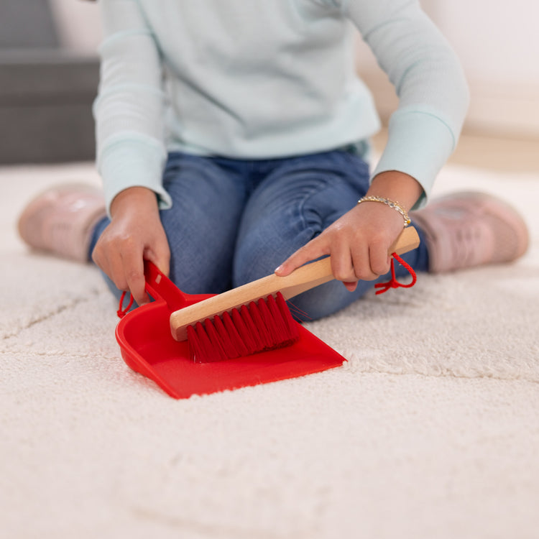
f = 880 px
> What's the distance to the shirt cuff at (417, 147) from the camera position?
75.1 cm
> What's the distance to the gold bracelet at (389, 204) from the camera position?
71.7 cm
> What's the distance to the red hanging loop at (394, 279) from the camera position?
74.2 cm
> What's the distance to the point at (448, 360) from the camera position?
70.4 cm
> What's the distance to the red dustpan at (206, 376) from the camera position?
67.4 cm
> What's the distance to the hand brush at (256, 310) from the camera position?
69.2 cm
